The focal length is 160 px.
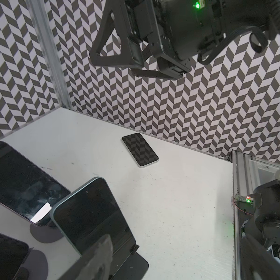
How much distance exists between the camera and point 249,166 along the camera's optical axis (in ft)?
1.58

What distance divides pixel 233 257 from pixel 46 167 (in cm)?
51.1

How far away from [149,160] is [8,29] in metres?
0.52

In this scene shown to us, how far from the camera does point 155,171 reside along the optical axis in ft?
1.54

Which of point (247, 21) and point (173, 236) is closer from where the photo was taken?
point (247, 21)

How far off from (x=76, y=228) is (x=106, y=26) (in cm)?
22.5

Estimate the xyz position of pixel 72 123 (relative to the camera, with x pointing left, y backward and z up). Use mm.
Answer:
(235, -644, 52)

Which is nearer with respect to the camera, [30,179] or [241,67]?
[30,179]

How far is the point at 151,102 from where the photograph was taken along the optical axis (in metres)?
0.60

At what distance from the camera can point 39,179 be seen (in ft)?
1.07

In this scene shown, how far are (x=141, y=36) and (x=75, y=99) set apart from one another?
0.65m

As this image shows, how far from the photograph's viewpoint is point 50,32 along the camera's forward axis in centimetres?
62.6

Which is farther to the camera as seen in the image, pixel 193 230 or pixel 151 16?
pixel 193 230

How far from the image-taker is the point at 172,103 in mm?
572

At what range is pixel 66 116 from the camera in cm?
66.7

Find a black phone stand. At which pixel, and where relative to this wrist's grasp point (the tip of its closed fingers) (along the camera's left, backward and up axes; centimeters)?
(135, 263), offset (2.8, -20.4, -16.3)

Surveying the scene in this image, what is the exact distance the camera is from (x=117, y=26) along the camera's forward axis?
6.80 inches

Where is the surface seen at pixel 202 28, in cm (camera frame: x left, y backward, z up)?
(-6.3, -15.3, 10.3)
